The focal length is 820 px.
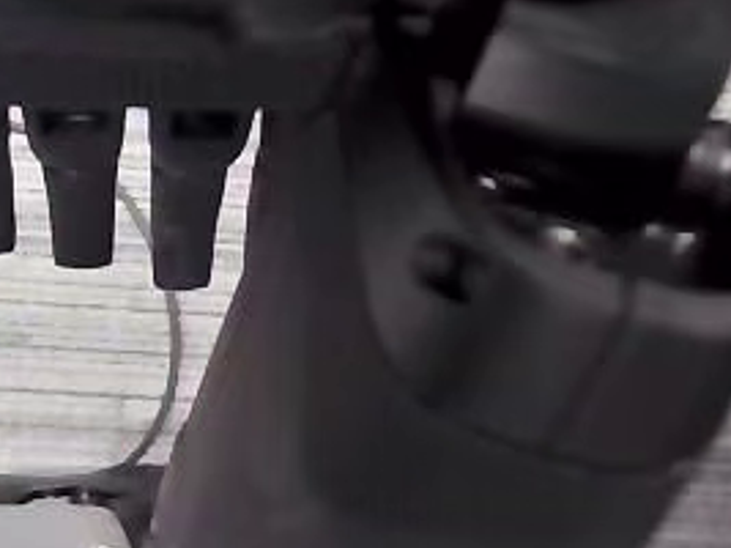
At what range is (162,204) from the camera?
139mm

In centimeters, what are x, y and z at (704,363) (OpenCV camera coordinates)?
(2.0, 0.6, 5.7)

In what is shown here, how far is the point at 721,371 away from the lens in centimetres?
5.8

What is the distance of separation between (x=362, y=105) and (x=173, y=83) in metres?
0.01

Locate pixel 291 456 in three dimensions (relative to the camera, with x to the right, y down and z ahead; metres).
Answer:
(-0.006, 0.014, 0.063)

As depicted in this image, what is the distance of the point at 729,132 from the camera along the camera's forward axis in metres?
0.06

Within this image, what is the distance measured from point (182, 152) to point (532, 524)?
73mm

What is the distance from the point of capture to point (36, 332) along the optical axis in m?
0.55

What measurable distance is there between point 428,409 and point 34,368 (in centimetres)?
53.7

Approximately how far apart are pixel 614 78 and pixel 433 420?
24 millimetres

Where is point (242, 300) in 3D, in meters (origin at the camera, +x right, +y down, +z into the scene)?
(-0.011, 0.002, 0.074)

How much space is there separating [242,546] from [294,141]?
0.109 feet

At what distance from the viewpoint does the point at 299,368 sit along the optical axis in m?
0.06

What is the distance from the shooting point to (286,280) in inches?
2.55

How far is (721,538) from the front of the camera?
728 millimetres

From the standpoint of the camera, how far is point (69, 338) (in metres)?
0.55

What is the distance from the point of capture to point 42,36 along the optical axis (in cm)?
5.0
